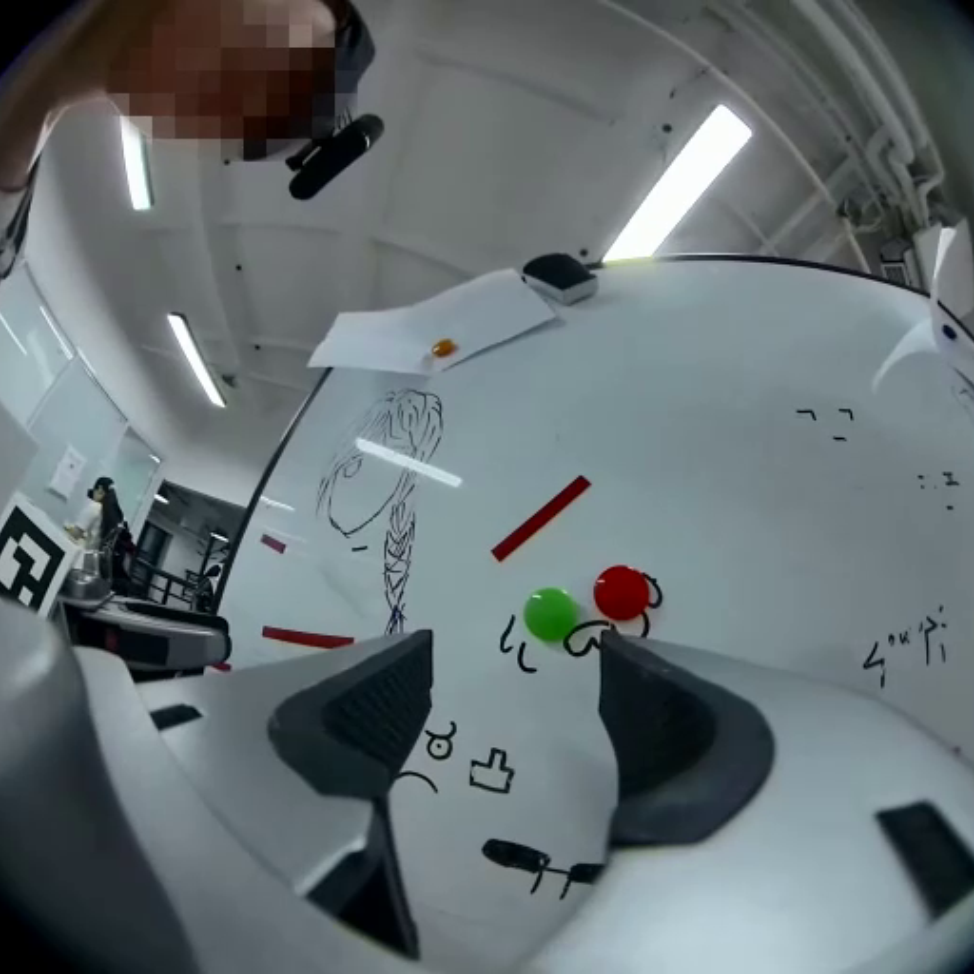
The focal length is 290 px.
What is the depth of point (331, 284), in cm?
203.3
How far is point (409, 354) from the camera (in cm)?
35.6
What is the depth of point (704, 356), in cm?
21.8
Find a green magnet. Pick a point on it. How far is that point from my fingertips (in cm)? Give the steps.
Where the fingertips would meet: pixel (497, 625), depth ≈ 10.7 cm
Green magnet: pixel (550, 613), depth ≈ 15.1 cm
Ahead = object depth - fingertip depth = 15.1 - 10.7 = 4.4 cm
Right of the fingertips ≈ 2.6 cm
Down from the fingertips ≈ 1.5 cm
Distance = √(ahead² + right² + down²) = √(4.4² + 2.6² + 1.5²) = 5.3 cm
